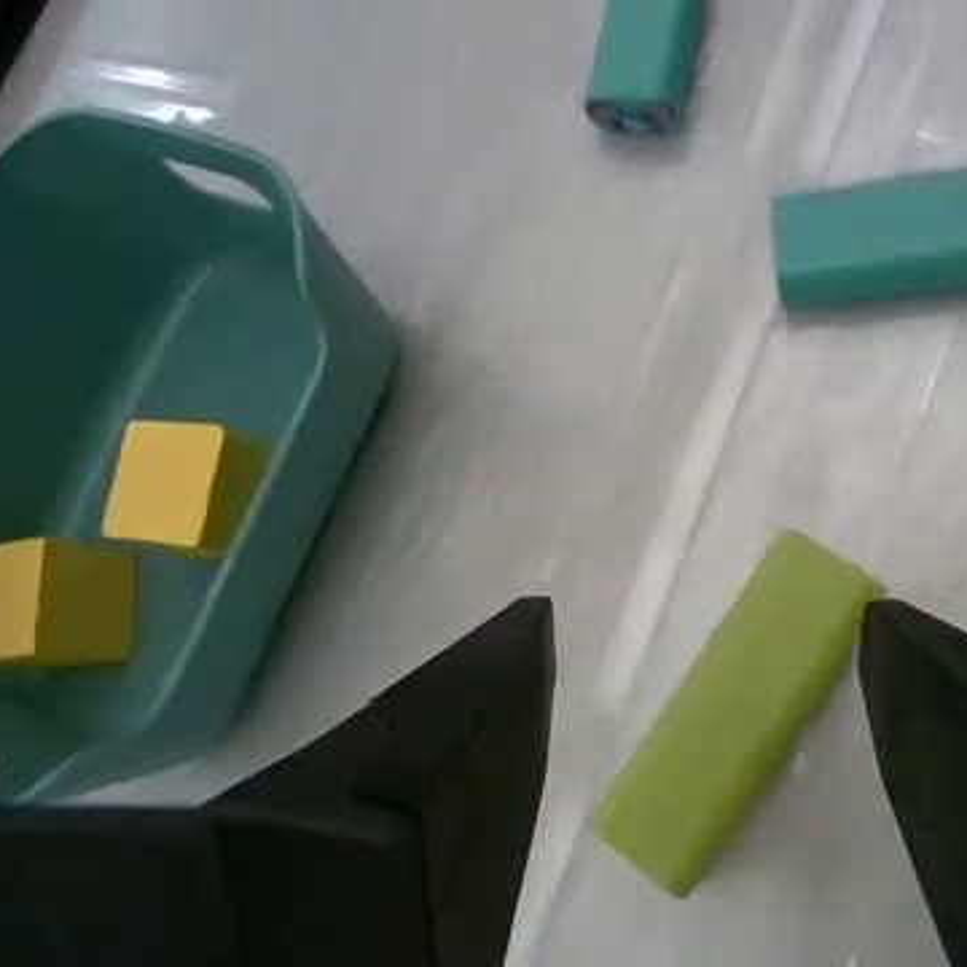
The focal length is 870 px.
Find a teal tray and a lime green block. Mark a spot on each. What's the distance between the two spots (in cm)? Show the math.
Teal tray: pixel (143, 291), depth ≈ 25.5 cm
Lime green block: pixel (774, 656), depth ≈ 18.0 cm
Gap in the image plane ≈ 19.5 cm
Depth gap = 25.5 - 18.0 = 7.5 cm
Straight-line distance = sqrt(gap in the image plane^2 + depth gap^2) = sqrt(19.5^2 + 7.5^2) = 20.9 cm
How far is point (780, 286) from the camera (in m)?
0.201
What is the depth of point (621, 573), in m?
0.210
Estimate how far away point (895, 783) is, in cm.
9.2
